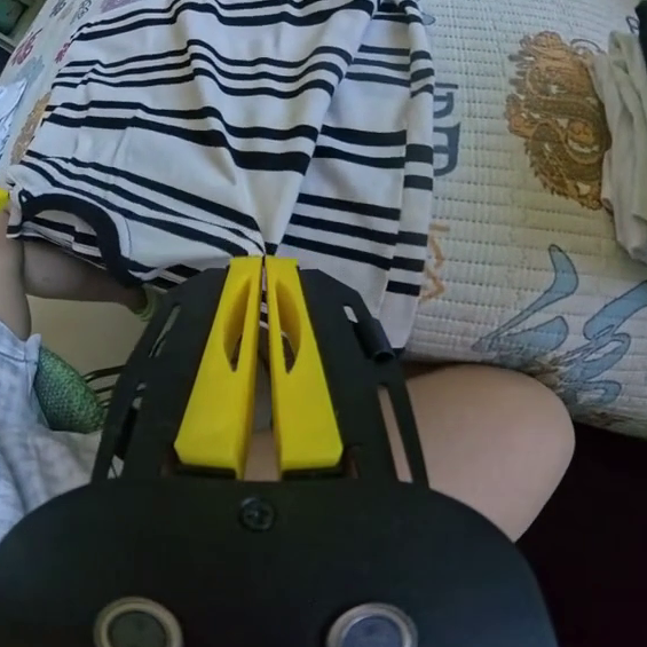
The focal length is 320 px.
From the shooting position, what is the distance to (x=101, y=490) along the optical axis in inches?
1.80

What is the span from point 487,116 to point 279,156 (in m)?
0.14

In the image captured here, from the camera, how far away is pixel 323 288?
0.10 metres

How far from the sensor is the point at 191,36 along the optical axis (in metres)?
0.18

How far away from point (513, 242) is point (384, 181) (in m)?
0.09

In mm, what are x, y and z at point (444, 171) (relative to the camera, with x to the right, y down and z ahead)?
(80, -92, 183)

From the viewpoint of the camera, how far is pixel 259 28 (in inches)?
7.28

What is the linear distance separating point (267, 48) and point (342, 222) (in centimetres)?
15.4

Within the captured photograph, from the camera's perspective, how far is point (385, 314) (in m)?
0.20

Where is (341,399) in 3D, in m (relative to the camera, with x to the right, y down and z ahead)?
(0.005, 0.018, 0.075)

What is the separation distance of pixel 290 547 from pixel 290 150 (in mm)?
197

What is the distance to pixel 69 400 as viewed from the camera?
259 millimetres

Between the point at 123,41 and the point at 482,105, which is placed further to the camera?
the point at 123,41

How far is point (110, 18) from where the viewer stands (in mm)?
203

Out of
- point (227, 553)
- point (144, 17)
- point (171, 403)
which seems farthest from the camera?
point (144, 17)

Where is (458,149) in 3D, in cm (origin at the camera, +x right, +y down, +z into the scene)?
(9.1, -10.6, 18.0)

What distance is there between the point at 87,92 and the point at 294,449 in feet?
1.26

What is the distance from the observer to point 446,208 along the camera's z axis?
184 millimetres

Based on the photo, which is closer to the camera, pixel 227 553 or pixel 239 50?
pixel 227 553

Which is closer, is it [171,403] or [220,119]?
[171,403]

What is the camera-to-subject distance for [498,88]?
0.17 meters

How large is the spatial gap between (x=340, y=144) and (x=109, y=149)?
20.1 cm

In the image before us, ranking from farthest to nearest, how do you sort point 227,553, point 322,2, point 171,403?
point 322,2
point 171,403
point 227,553
